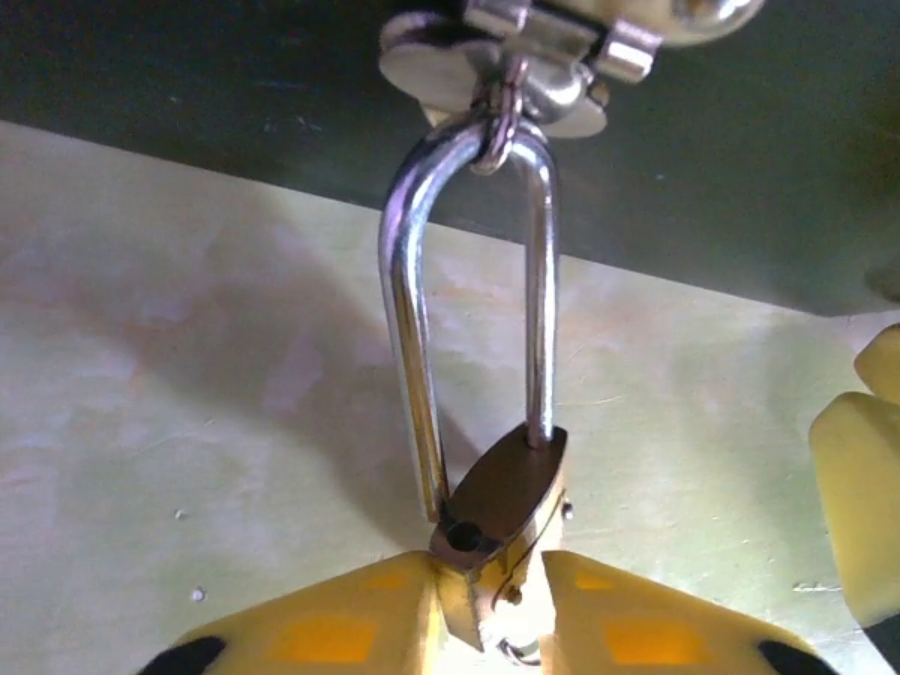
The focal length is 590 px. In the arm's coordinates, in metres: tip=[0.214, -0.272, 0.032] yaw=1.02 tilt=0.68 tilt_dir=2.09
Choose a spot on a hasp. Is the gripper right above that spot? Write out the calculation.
Hasp: at (510, 62)
Where the gripper would land: (486, 543)
Gap right in the picture: about -0.014 m (as if seen from straight overhead; perspective puts the point's pixel right of the landing spot)
Gap up in the picture: about 0.054 m
Picture right, in the arm's axes = (cos(yaw), sin(yaw)) = (cos(1.02), sin(1.02)) = (0.523, 0.852)
Picture up, in the arm's axes = (-sin(yaw), cos(yaw)) = (-0.852, 0.523)
Move = gap right * picture right + gap up * picture up = -0.014 * (0.523, 0.852) + 0.054 * (-0.852, 0.523) = (-0.053, 0.016) m
New position = tip + move = (0.214, -0.272) + (-0.053, 0.016) = (0.161, -0.256) m
Distance to move = sqrt((-0.053)^2 + 0.016^2) = 0.055 m
Lined up (within 0.02 m)? 0.055 >= 0.02, so no
